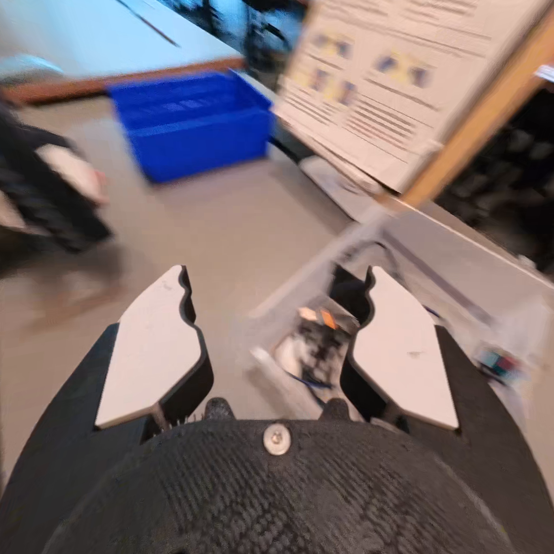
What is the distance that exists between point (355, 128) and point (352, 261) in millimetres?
203

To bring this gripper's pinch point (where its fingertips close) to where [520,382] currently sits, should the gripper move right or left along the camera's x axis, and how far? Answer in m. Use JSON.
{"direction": "right", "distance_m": 0.218}

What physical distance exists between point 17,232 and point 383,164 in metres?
0.583

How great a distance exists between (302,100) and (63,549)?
51.7 centimetres

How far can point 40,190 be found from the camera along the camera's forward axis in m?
0.218

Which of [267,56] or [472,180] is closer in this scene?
[472,180]

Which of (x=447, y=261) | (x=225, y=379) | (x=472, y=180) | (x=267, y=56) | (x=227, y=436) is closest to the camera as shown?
(x=227, y=436)

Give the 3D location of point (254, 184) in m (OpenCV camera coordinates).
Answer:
(-0.048, -0.197, 0.497)

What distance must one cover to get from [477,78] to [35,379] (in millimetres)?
617

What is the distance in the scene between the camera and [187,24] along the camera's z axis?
0.960 m

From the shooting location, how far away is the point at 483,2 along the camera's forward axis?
25.0 centimetres

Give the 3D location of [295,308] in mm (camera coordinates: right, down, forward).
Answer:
(23, 40, 298)

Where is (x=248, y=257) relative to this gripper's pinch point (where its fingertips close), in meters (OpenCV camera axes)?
(-0.048, -0.025, 0.247)

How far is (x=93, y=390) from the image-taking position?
6.3 cm

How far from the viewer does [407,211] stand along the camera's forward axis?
337mm

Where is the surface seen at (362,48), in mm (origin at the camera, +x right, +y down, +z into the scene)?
(123, -329, 334)

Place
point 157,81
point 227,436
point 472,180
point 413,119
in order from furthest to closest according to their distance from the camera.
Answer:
point 472,180 → point 157,81 → point 413,119 → point 227,436

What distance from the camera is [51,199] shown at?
22.6 centimetres

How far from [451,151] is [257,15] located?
438.7cm

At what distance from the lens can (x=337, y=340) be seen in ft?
1.008

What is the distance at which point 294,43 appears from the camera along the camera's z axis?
3391mm

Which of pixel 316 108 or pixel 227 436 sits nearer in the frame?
pixel 227 436

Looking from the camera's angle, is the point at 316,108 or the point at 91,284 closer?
the point at 91,284

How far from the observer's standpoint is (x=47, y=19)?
0.887 meters

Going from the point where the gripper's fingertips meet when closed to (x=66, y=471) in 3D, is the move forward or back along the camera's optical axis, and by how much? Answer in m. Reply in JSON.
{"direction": "back", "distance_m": 0.096}

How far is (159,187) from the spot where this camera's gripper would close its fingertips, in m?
0.440

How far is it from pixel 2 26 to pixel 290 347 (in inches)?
57.86
